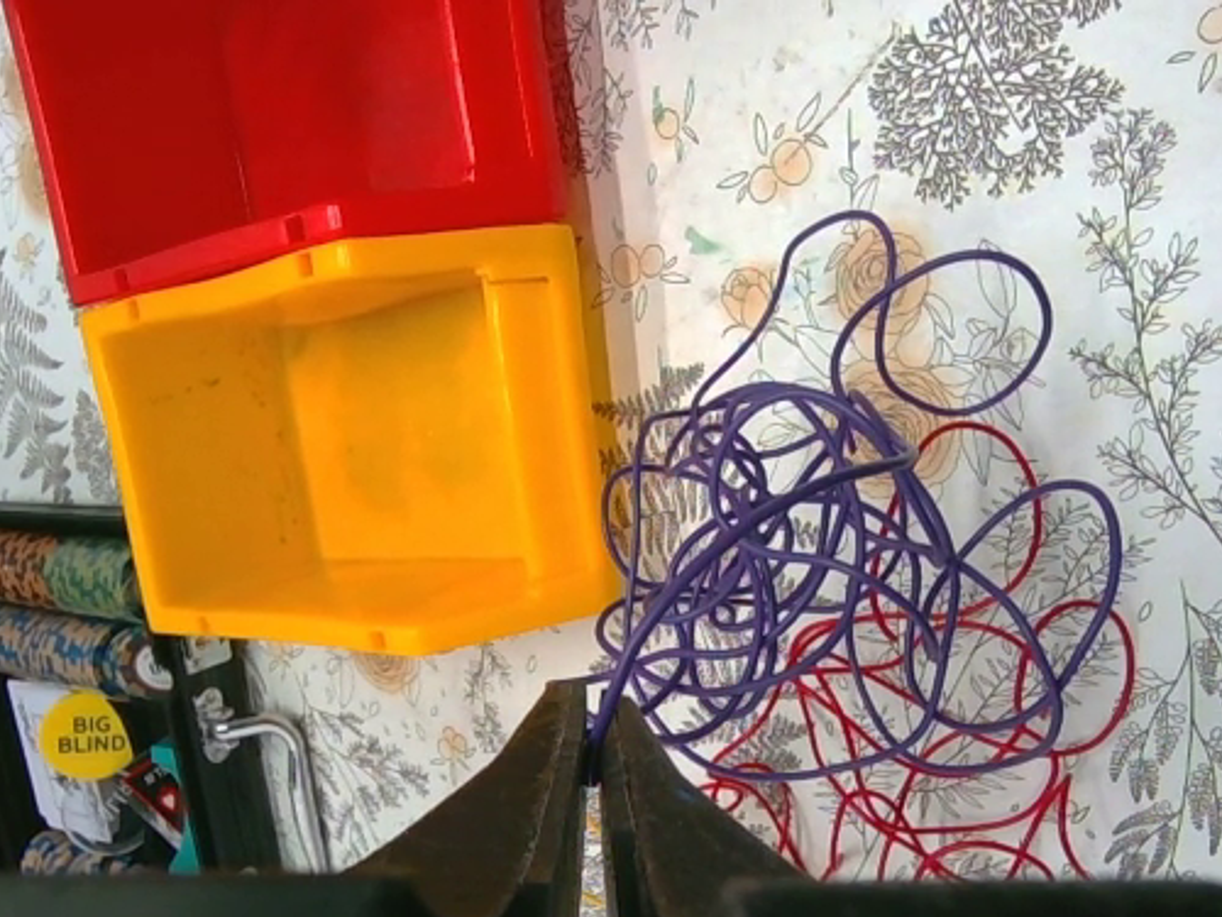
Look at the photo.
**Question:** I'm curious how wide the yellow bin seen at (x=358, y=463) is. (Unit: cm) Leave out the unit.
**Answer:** 11.8

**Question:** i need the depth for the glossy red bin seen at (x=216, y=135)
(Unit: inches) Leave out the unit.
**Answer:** 14.5

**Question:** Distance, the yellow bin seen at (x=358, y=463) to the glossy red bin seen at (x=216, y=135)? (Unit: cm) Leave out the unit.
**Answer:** 13.7

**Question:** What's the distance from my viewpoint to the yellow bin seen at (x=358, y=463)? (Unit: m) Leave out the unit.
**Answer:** 0.389

